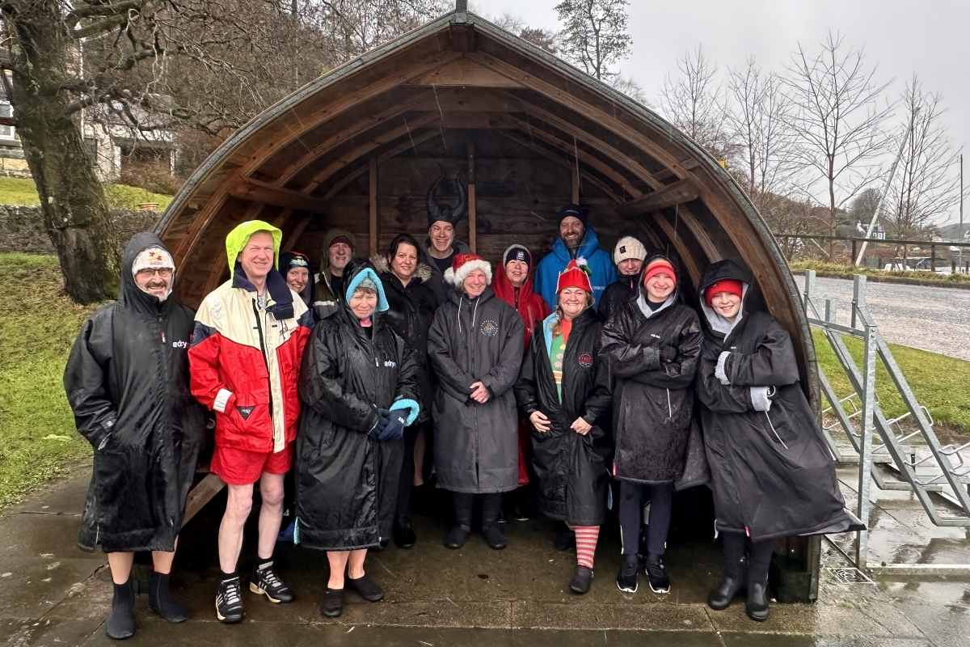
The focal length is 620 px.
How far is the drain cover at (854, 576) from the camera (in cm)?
368.9
